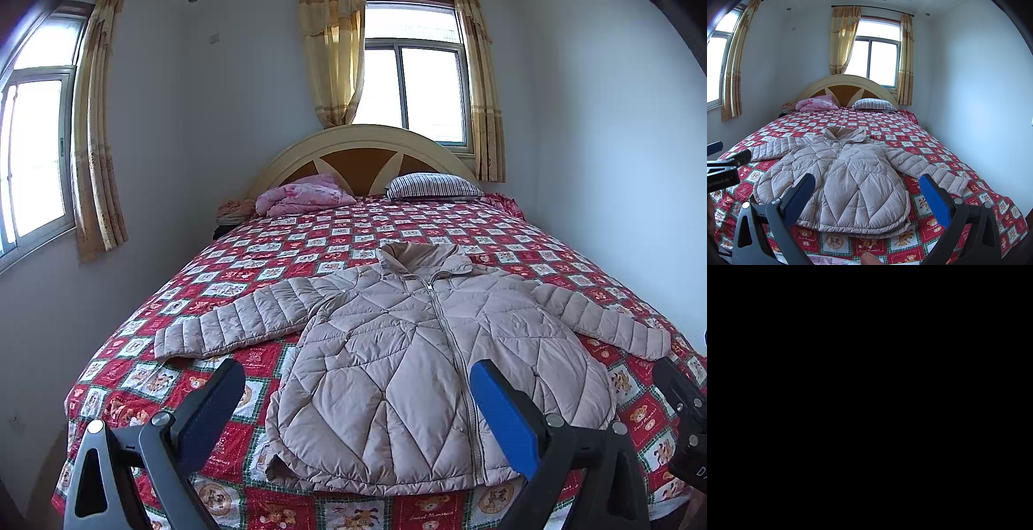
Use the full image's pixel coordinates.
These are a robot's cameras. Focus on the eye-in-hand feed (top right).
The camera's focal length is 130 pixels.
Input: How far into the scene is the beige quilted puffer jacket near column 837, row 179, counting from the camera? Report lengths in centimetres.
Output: Estimated at 30.6 centimetres.
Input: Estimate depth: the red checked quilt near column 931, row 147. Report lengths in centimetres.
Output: That's 74.7 centimetres.
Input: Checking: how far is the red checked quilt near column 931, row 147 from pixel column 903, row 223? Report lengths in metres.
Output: Close to 0.637 metres.
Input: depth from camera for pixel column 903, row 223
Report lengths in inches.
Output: 9.1 inches from the camera.
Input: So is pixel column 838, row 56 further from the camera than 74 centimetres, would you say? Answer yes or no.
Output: Yes.
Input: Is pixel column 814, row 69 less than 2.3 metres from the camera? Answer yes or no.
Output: Yes.
